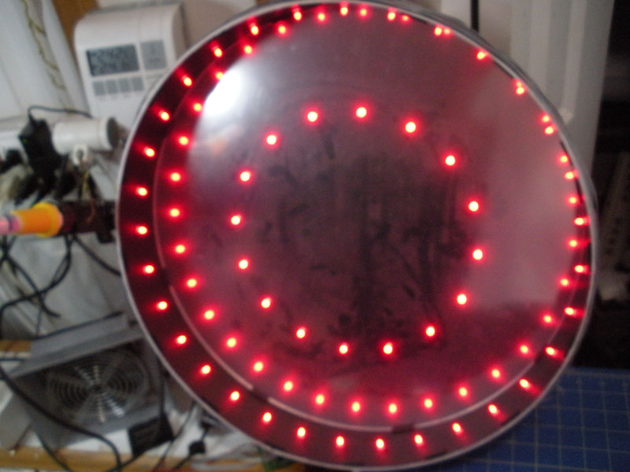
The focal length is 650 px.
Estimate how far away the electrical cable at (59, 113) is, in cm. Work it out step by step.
Edges: (26, 112), (89, 113)
True size ≈ 8.1 cm
Apparent size = √((89 − 26)² + (113 − 112)²) = 63 px
Distance = focal length × true size ÷ apparent size = 650 × 8.1 ÷ 63 = 83.6 cm
